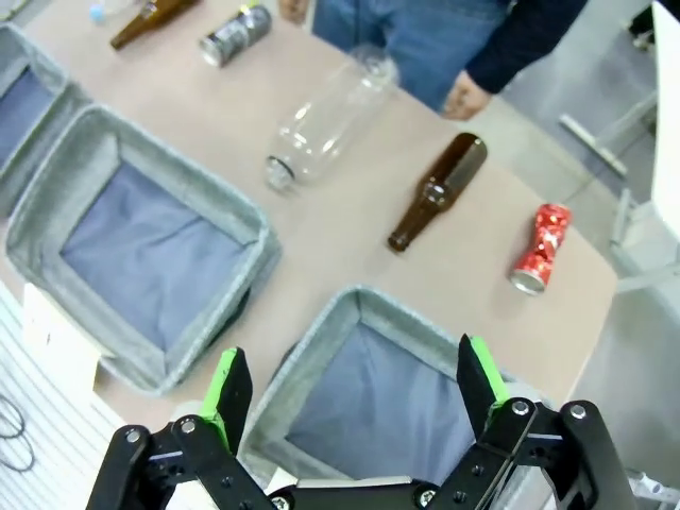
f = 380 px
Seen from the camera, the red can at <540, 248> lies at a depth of 47 cm.
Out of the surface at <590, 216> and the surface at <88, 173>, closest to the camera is the surface at <88, 173>.
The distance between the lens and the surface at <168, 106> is 49 cm.
